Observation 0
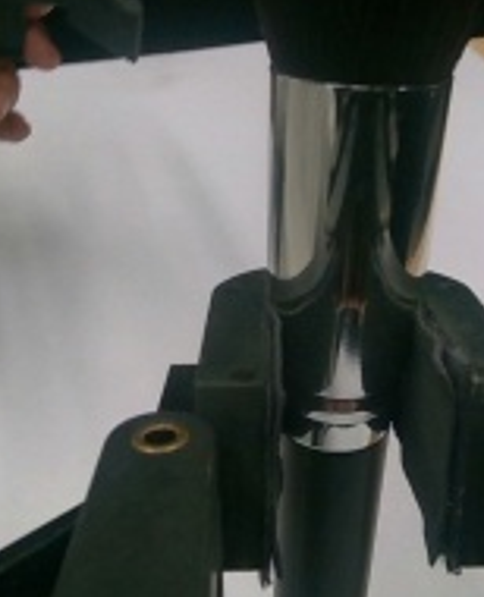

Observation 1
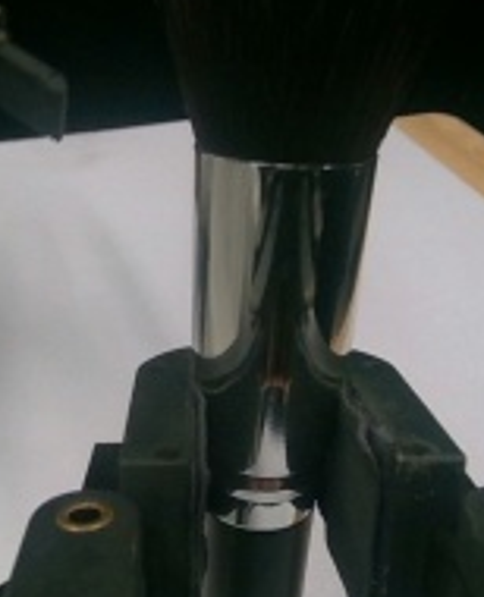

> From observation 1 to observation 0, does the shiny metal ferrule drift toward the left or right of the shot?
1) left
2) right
2)
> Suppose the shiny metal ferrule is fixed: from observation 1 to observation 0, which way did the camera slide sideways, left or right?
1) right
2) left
2)
